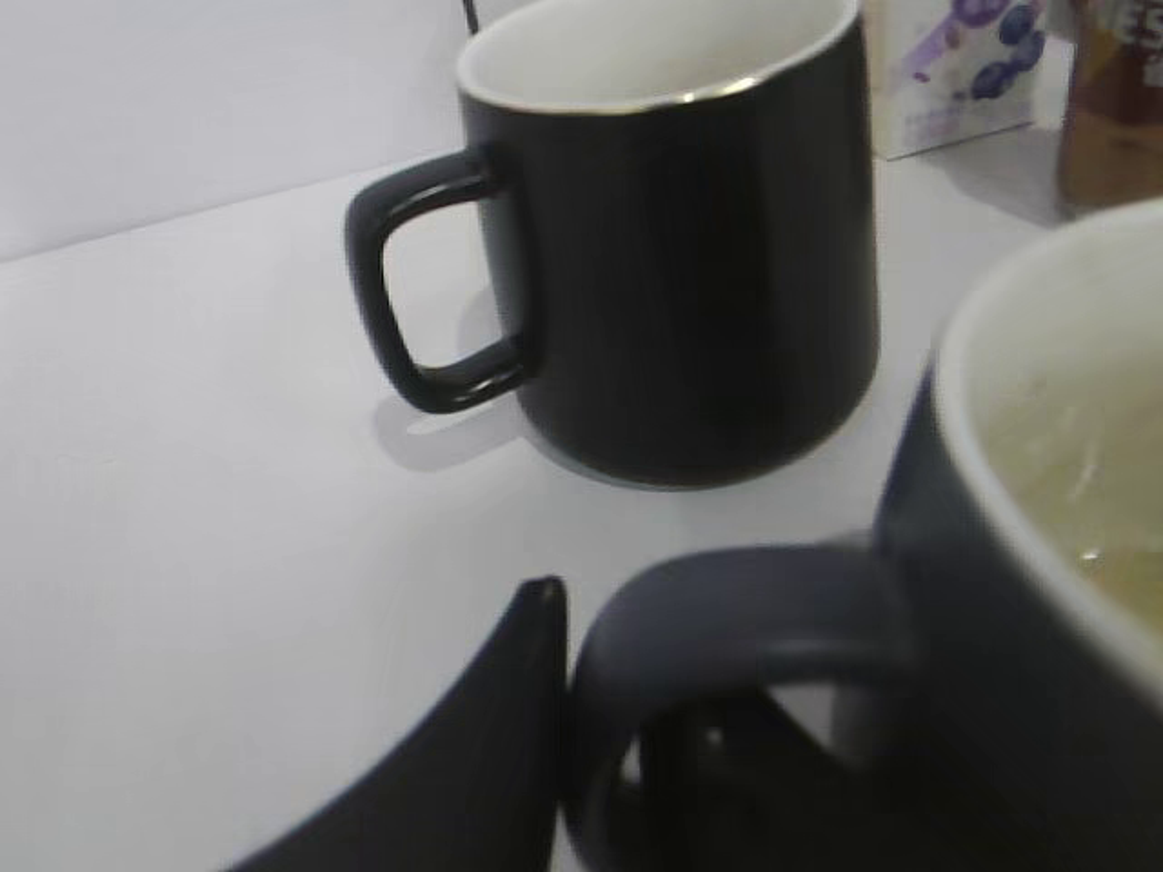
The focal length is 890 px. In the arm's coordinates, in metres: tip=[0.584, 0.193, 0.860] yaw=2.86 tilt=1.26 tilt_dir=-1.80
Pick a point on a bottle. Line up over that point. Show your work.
Bottle: at (1113, 135)
Going straight down, the gripper lands at: (633, 806)
Gap right in the picture ≈ 0.130 m
Gap up in the picture ≈ 0.152 m
Picture right, in the arm's axes = (cos(yaw), sin(yaw)) = (cos(2.86), sin(2.86)) = (-0.961, 0.278)
Picture up, in the arm's axes = (-sin(yaw), cos(yaw)) = (-0.278, -0.961)
Move = gap right · picture right + gap up · picture up = 0.130 · (-0.961, 0.278) + 0.152 · (-0.278, -0.961) = (-0.167, -0.110) m
Target = tip + move = (0.584, 0.193) + (-0.167, -0.110) = (0.417, 0.083) m
Distance to move = √((-0.167)² + (-0.110)²) = 0.200 m
Lined up before the move (within 0.02 m)? 0.200 ≥ 0.02, so no
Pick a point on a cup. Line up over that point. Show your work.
Cup: at (664, 164)
Going straight down, the gripper lands at: (633, 806)
Gap right in the picture ≈ 0.016 m
Gap up in the picture ≈ 0.074 m
Picture right, in the arm's axes = (cos(yaw), sin(yaw)) = (cos(2.86), sin(2.86)) = (-0.961, 0.278)
Picture up, in the arm's axes = (-sin(yaw), cos(yaw)) = (-0.278, -0.961)
Move = gap right · picture right + gap up · picture up = 0.016 · (-0.961, 0.278) + 0.074 · (-0.278, -0.961) = (-0.036, -0.067) m
Target = tip + move = (0.584, 0.193) + (-0.036, -0.067) = (0.548, 0.126) m
Distance to move = √((-0.036)² + (-0.067)²) = 0.076 m
Lined up before the move (within 0.02 m)? 0.076 ≥ 0.02, so no
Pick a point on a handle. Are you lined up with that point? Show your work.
Handle: at (449, 180)
Going straight down, the gripper lands at: (633, 806)
Gap right in the picture ≈ -0.025 m
Gap up in the picture ≈ 0.090 m
Picture right, in the arm's axes = (cos(yaw), sin(yaw)) = (cos(2.86), sin(2.86)) = (-0.961, 0.278)
Picture up, in the arm's axes = (-sin(yaw), cos(yaw)) = (-0.278, -0.961)
Move = gap right · picture right + gap up · picture up = -0.025 · (-0.961, 0.278) + 0.090 · (-0.278, -0.961) = (-0.001, -0.093) m
Target = tip + move = (0.584, 0.193) + (-0.001, -0.093) = (0.583, 0.100) m
Distance to move = √((-0.001)² + (-0.093)²) = 0.093 m
Lined up (within 0.02 m)? 0.093 ≥ 0.02, so no
